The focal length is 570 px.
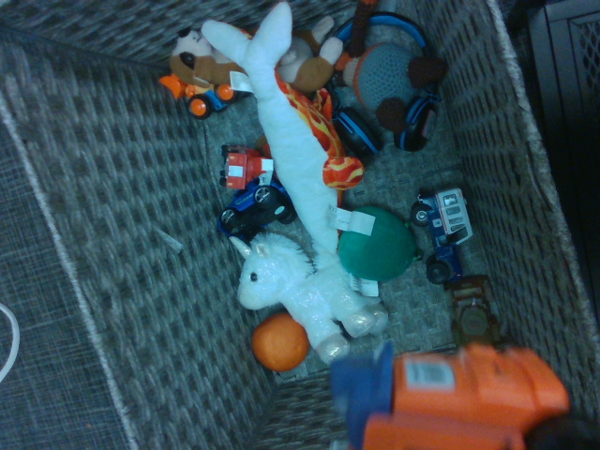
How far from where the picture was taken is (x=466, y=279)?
15.38 inches

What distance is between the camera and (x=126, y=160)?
329 millimetres

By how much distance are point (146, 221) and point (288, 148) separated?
96 millimetres

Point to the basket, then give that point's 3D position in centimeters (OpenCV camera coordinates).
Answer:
(104, 235), at (-10.1, 0.5, 29.7)

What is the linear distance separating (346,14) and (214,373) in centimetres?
24.4

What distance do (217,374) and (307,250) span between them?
11.0 cm

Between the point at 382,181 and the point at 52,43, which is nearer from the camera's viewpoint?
the point at 52,43

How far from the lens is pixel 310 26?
366 mm

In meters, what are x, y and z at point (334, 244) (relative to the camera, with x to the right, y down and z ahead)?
(0.024, 0.013, 0.394)

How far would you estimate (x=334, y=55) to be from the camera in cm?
36.0

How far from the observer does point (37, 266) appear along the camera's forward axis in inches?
18.30

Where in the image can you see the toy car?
(459, 398)

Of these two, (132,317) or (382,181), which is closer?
(132,317)

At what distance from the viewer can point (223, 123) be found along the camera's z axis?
41.6 centimetres

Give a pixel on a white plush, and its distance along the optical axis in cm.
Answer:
[300, 282], 40.2 cm

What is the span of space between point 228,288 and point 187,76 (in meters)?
0.15

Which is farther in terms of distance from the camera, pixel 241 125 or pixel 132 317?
pixel 241 125

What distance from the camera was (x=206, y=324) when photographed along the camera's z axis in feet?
1.21

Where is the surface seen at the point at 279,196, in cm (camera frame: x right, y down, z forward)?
(-1.4, -2.1, 39.2)

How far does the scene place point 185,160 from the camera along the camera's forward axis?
39.2 cm
